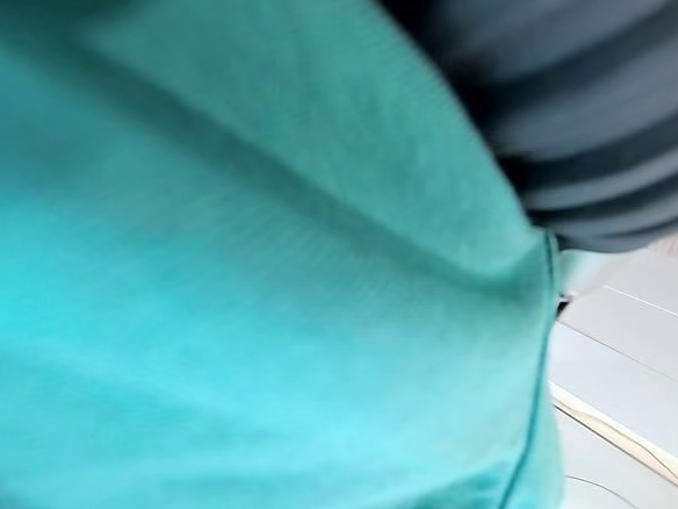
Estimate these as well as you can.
The distance between the lens and the spot at pixel (163, 478) is seventy-five millimetres.
The spot at pixel (91, 410) is at a depth of sixty-six millimetres.
The estimated depth of the dark ribbed cover seen at (606, 113) from the camera is fifty-eight millimetres.
The estimated depth of the spot at pixel (254, 367) from the camera is sixty-five millimetres.
The camera's distance to the spot at pixel (411, 375) comes out to seventy-four millimetres.
distance from the dark ribbed cover seen at (606, 113) to the spot at pixel (525, 156) is roughly fourteen millimetres
